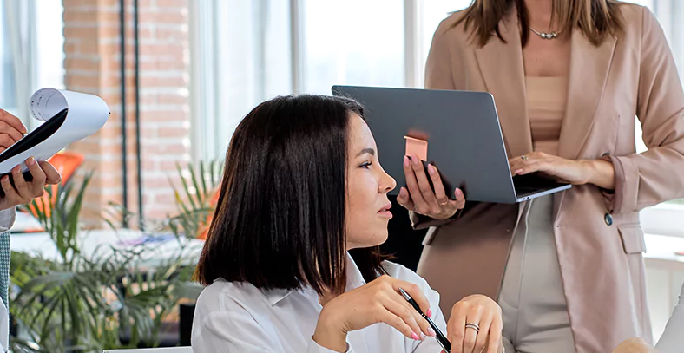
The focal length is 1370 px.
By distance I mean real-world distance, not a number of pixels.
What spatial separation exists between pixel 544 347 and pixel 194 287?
75.6 inches

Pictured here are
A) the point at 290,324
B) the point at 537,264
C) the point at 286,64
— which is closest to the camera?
the point at 290,324

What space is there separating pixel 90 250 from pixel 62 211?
0.59 meters

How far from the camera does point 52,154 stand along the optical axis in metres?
2.16

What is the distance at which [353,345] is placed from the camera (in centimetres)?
224

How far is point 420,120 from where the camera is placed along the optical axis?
8.44ft

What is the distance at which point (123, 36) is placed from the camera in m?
6.91

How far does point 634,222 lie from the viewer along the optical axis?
282 centimetres

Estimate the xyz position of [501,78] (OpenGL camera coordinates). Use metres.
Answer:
(0.33, 0.20, -2.85)

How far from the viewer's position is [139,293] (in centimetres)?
439

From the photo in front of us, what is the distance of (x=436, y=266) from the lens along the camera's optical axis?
281 centimetres

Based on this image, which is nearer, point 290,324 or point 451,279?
point 290,324

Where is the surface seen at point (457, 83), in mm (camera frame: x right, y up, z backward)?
(249, 199, -2952)

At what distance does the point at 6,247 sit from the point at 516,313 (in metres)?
0.99

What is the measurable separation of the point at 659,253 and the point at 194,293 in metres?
1.51

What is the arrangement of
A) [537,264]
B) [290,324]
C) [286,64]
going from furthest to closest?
[286,64] > [537,264] > [290,324]

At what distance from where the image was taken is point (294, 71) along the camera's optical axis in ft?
23.1

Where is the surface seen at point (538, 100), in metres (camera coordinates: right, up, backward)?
(0.41, 0.16, -2.84)

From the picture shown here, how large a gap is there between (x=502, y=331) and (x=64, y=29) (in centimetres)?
520

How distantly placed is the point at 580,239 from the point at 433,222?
30 centimetres

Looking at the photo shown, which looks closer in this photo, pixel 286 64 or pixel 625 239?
pixel 625 239

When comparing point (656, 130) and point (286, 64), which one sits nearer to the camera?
point (656, 130)

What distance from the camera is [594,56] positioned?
9.16ft
